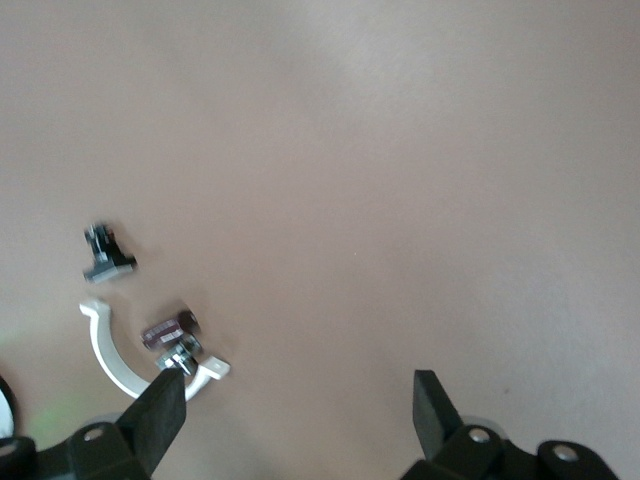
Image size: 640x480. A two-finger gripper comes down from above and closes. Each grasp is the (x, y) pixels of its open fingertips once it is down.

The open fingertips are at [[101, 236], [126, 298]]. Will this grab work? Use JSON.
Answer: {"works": false, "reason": "finger_hits_object"}

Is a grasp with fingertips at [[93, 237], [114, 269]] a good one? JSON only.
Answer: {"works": false, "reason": "too_narrow"}

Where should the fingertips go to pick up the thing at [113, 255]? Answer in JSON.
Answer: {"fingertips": [[86, 226], [121, 279]]}

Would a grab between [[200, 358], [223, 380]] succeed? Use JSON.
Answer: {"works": true}

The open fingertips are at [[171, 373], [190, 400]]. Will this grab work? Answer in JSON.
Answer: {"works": false, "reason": "misses"}

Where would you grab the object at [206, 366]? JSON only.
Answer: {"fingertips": [[198, 356], [218, 384]]}

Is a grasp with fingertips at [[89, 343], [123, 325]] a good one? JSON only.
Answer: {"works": true}

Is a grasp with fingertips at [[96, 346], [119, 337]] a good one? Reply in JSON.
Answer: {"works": true}

